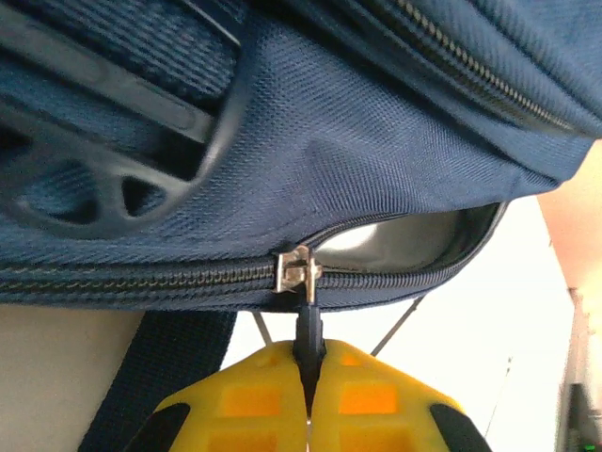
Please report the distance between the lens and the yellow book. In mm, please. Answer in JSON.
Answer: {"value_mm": null}
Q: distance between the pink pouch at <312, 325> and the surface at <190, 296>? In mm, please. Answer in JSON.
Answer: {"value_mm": null}
Find a silver slider. Give the pixel, then the depth in mm. Answer in JSON.
Answer: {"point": [296, 271], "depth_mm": 89}
